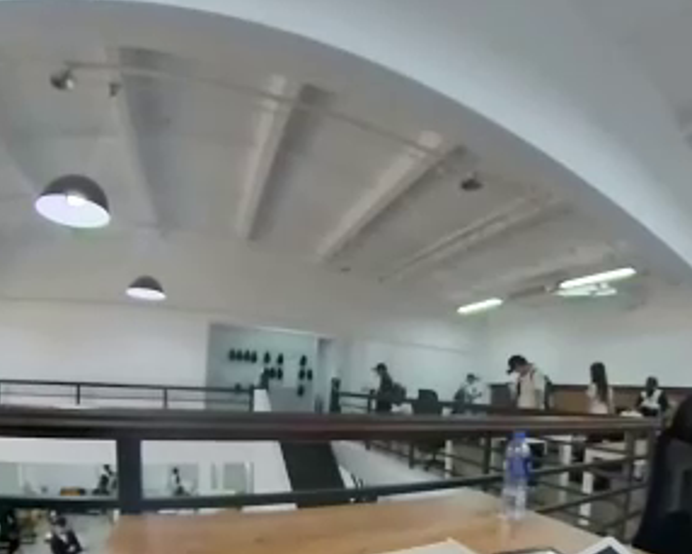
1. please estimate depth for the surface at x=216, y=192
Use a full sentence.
In camera coordinates, the surface at x=216, y=192 has a depth of 5.4 meters.
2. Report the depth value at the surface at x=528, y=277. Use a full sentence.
As far as I can tell, the surface at x=528, y=277 is 5.2 meters from the camera.
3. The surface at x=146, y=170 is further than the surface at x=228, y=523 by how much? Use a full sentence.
The front-to-back separation from the surface at x=228, y=523 back to the surface at x=146, y=170 is 4.0 meters.
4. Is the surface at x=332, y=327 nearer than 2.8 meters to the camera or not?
Nope.
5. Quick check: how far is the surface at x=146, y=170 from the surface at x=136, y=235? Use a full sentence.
The actual distance between the surface at x=146, y=170 and the surface at x=136, y=235 is close to 1.5 meters.
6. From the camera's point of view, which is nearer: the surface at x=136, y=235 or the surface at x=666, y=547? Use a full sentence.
Looking at the surface at x=136, y=235 and the surface at x=666, y=547, the camera sits closer to the surface at x=666, y=547.
